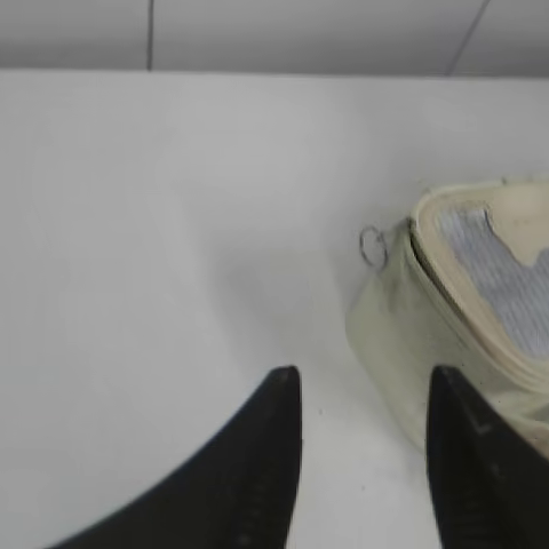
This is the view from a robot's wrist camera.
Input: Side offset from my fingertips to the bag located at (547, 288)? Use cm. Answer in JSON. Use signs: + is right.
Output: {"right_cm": 11.1}
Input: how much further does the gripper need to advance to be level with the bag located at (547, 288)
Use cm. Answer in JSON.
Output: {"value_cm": 20.6}
